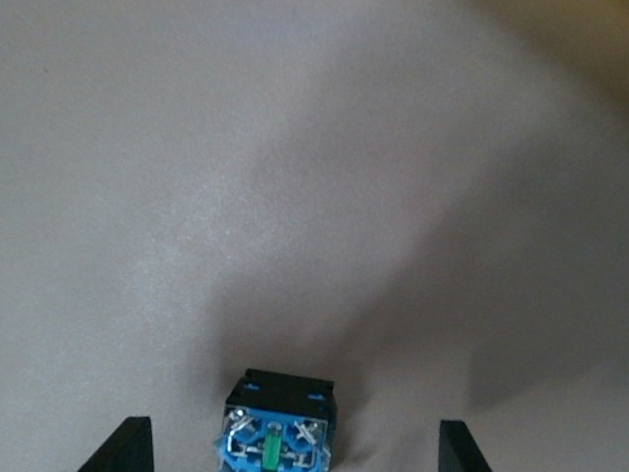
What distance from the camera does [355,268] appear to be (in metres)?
0.169

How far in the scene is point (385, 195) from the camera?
164 millimetres

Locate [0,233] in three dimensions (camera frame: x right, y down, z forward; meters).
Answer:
(-0.115, -0.001, 0.182)

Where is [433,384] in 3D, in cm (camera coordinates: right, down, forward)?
(4.3, 5.3, 17.1)

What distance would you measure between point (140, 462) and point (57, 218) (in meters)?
0.092

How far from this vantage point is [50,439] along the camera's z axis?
0.190 meters

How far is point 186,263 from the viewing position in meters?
0.175

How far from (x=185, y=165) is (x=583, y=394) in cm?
16.0

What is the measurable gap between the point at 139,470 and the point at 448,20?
16.6 centimetres

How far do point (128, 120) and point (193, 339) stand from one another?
8.0cm

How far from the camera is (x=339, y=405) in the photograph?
0.176 meters

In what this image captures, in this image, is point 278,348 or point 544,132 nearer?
point 544,132

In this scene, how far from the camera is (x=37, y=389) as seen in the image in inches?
7.41

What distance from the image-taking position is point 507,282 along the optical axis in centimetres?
16.3

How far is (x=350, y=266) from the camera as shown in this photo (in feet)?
0.554

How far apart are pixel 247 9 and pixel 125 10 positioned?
0.042 metres

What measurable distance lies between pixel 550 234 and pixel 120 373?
0.162 m

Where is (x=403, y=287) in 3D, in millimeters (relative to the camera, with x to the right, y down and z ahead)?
(31, 18, 168)

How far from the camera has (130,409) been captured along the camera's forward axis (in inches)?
7.29
